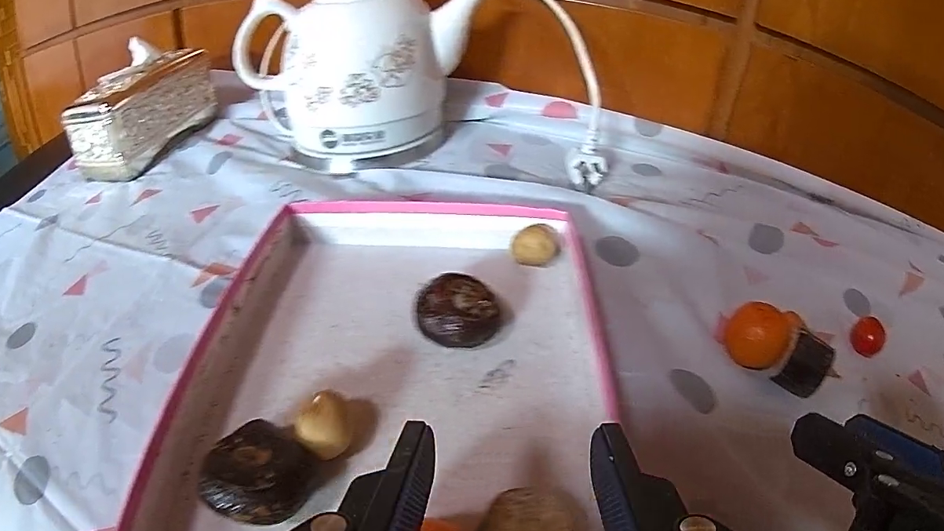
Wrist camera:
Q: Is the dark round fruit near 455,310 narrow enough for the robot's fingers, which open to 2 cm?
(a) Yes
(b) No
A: (b)
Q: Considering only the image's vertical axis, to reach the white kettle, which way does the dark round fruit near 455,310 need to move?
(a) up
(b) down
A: (a)
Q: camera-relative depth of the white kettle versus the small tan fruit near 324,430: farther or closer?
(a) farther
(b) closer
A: (a)
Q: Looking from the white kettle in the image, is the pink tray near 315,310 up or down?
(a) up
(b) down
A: (b)
